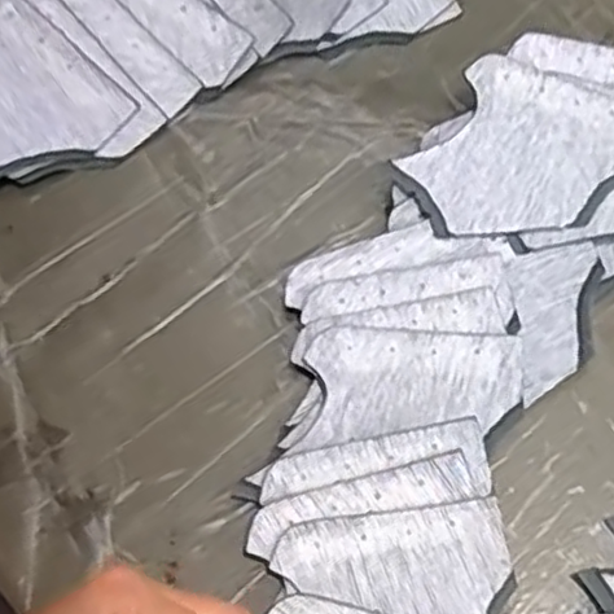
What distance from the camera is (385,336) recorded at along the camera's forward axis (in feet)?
1.34

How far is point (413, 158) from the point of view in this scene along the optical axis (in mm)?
446

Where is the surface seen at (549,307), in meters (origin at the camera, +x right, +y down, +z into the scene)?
(0.122, 0.001, 0.414)

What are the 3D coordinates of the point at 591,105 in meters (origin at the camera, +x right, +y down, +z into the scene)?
(0.156, -0.109, 0.461)

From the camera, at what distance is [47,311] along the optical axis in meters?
0.44

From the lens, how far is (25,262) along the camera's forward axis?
45.2 cm

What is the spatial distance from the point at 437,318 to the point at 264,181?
127mm

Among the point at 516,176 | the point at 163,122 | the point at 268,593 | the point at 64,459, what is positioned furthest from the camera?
the point at 163,122

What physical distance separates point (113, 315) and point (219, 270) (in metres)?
0.06

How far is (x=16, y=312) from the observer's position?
1.441 feet

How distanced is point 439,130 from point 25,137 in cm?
22.1

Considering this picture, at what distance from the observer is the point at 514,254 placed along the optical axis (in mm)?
428

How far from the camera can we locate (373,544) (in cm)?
36.3

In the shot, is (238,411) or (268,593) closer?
(268,593)

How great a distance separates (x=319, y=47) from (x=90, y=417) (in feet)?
0.83

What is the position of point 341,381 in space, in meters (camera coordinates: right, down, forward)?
(0.017, 0.037, 0.401)

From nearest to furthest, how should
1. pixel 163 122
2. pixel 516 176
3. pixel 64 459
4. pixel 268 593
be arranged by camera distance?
1. pixel 268 593
2. pixel 64 459
3. pixel 516 176
4. pixel 163 122

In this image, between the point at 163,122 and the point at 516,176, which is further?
the point at 163,122

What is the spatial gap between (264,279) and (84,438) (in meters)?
0.12

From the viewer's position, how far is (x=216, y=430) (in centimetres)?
40.2

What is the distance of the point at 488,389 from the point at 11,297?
0.24 meters

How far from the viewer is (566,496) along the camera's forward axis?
0.38 meters

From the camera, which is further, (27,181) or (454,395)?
(27,181)
